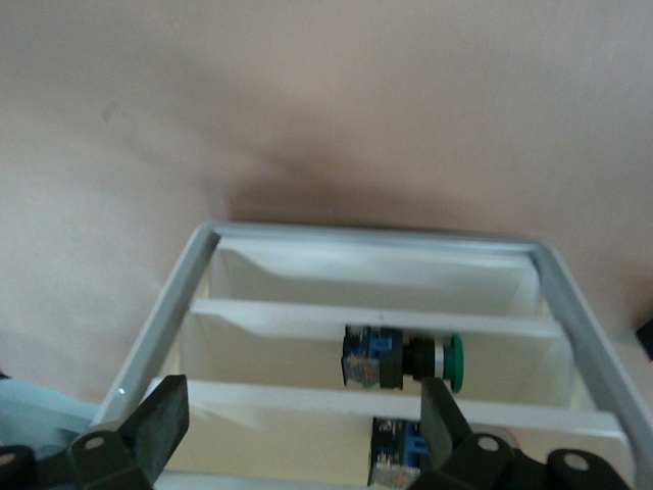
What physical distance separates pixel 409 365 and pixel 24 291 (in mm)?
434

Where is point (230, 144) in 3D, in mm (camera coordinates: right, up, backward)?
(-74, 78, -293)

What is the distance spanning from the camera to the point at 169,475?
20.8 cm

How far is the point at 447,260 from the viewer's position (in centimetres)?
31.1

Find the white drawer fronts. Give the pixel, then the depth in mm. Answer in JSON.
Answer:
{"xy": [378, 317], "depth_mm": 261}

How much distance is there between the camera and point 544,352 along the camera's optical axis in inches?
10.23

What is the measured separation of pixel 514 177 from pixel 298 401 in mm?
213

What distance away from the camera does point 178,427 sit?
5.59 inches

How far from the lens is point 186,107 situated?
27.8 centimetres

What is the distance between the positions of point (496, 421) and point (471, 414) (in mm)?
12

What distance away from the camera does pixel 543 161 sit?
0.896 feet

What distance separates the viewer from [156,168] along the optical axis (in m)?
0.314

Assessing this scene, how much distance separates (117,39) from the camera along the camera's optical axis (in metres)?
0.253

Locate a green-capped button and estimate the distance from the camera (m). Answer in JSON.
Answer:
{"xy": [408, 361], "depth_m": 0.256}

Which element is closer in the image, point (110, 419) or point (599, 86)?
point (110, 419)

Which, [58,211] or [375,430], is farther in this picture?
[58,211]

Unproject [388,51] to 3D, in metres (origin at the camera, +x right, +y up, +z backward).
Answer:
(0.036, 0.121, -0.240)

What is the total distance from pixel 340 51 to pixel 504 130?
120 millimetres

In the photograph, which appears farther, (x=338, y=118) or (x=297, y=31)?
(x=338, y=118)
